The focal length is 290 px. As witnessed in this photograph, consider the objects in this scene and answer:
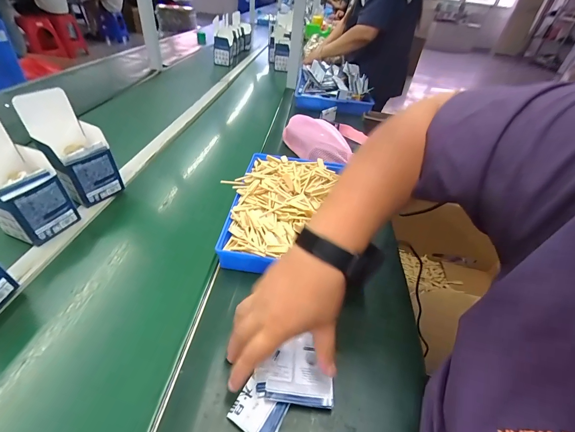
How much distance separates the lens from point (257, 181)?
1.801 ft

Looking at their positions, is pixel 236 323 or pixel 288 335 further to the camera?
pixel 236 323

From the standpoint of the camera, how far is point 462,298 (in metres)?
0.642

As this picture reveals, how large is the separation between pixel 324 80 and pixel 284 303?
3.262 feet

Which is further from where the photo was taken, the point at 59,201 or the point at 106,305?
the point at 59,201

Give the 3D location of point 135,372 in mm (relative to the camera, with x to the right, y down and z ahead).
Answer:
(-213, 219, 400)

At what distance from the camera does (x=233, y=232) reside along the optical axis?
0.469m

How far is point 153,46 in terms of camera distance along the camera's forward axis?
3.907 feet

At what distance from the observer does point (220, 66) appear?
1441 mm

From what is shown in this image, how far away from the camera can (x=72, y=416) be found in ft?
1.099

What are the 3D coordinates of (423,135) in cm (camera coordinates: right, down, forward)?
(14.5, -8.5, 30.4)

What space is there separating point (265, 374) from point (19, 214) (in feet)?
1.391

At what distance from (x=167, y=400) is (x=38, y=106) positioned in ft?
1.677

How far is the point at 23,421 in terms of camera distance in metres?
0.305

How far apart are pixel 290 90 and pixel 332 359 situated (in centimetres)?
111.7

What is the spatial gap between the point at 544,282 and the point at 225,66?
1.578 m

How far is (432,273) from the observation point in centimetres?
106.3

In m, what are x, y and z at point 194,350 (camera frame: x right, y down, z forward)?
(-0.119, 0.172, 0.365)

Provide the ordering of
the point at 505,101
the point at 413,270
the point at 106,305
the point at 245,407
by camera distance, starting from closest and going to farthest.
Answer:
the point at 505,101, the point at 245,407, the point at 106,305, the point at 413,270

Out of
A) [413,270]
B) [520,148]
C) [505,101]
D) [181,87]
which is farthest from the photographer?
[181,87]

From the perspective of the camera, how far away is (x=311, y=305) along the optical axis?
0.933 ft

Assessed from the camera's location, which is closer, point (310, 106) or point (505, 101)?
point (505, 101)

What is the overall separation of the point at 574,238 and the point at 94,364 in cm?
50.5
